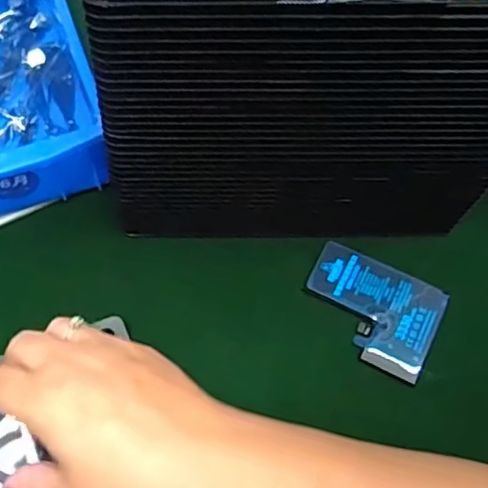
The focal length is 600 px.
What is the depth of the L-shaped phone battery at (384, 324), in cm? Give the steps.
Opposite edges: (306, 281), (433, 339)
True span ≈ 8.1 cm
Apparent span = √((433 − 306)² + (339 − 281)²) = 140 px
Distance = focal length × true span / apparent span = 600 × 8.1 / 140 = 34.7 cm
